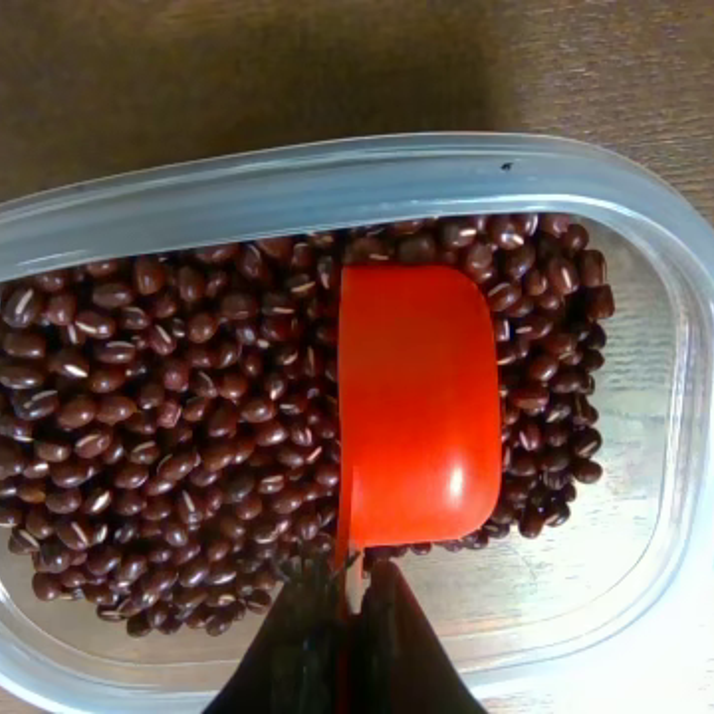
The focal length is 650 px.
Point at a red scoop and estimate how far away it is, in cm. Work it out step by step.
Pixel: (417, 405)
Edge pixels: (419, 268), (419, 540)
Apparent size = 540 - 268 = 272 px
True size ≈ 5.0 cm
Depth = focal length * true size / apparent size = 650 * 5.0 / 272 = 11.9 cm
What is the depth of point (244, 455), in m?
0.139
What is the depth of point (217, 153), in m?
0.164
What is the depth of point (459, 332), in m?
0.117
